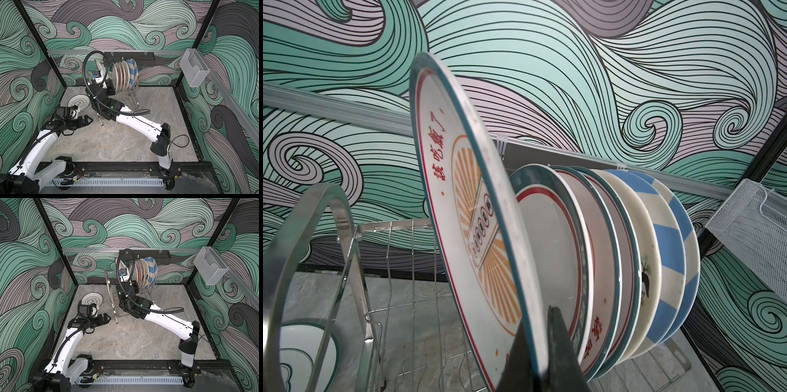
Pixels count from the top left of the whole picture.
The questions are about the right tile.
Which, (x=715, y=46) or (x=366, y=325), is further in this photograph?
(x=715, y=46)

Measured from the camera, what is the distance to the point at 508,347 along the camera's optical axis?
5.98 inches

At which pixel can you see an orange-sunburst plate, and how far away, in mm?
[462,217], 189 mm

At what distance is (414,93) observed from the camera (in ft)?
0.501

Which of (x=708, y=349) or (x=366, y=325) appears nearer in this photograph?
(x=366, y=325)

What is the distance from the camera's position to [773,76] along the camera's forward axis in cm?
44.4

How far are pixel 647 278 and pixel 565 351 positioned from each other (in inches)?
5.67

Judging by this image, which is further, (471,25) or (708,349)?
(708,349)

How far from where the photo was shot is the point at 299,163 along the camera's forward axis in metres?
0.493

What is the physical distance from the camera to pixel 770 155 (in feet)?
1.666

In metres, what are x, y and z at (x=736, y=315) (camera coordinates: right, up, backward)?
(0.570, -0.304, -0.558)

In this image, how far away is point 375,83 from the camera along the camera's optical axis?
42.7 cm

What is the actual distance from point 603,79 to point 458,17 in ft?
0.939

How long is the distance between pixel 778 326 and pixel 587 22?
75.7cm

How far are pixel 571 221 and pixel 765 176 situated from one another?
2.290 ft

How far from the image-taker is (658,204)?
0.688 ft

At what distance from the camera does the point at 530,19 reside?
15.33 inches

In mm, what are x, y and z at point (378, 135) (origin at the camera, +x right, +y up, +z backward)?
(-297, 116, -474)
